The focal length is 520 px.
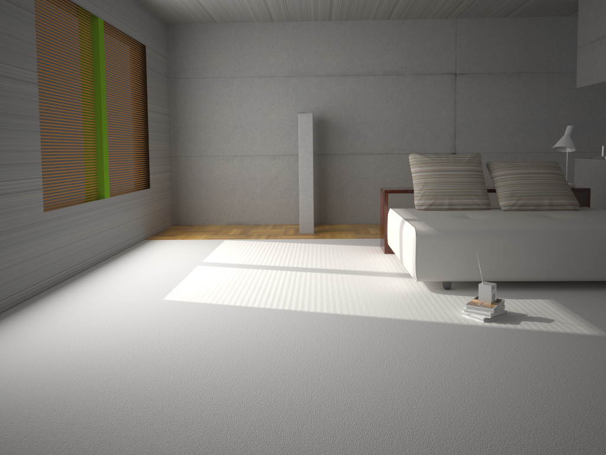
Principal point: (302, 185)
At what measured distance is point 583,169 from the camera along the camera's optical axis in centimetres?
697

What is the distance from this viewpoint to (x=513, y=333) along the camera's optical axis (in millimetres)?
3300

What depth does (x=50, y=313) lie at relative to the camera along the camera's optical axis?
3820mm

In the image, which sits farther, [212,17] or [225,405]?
[212,17]

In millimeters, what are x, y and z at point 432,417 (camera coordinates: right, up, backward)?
(564, -1008, -2272)

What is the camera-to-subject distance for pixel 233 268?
520 cm

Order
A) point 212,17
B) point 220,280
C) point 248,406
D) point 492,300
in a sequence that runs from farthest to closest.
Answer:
1. point 212,17
2. point 220,280
3. point 492,300
4. point 248,406

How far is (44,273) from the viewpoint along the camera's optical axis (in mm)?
4426

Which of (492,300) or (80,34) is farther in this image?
(80,34)

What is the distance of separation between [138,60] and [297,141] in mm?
2609

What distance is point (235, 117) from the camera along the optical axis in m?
8.18

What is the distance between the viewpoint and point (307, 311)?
3782mm

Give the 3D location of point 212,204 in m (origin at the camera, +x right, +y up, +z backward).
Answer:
(-1.43, -0.29, -8.29)

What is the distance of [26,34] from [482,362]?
409 cm

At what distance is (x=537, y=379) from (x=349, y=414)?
103cm

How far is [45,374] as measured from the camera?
2766 millimetres

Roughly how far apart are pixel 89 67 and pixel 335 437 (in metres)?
4.72

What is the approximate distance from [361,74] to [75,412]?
6636 millimetres

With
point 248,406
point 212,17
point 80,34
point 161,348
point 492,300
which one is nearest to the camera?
point 248,406

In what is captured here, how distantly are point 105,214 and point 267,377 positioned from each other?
364 centimetres

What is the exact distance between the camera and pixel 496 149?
8.10 m

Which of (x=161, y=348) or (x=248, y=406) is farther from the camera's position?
(x=161, y=348)

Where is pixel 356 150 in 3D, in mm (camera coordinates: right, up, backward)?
(836, 552, -8166)
